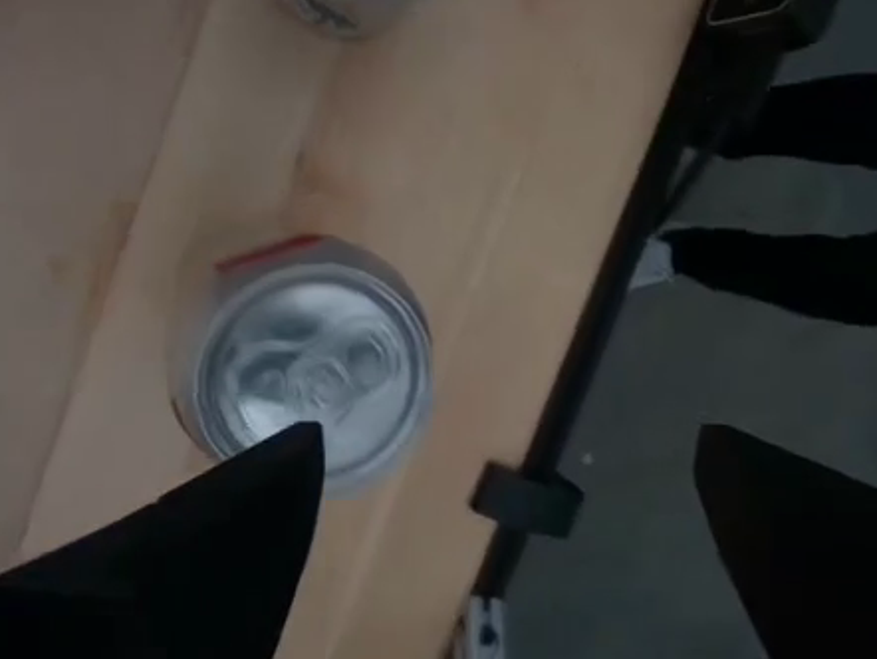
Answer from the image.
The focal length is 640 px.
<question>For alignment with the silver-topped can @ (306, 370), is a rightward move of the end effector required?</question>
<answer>No.</answer>
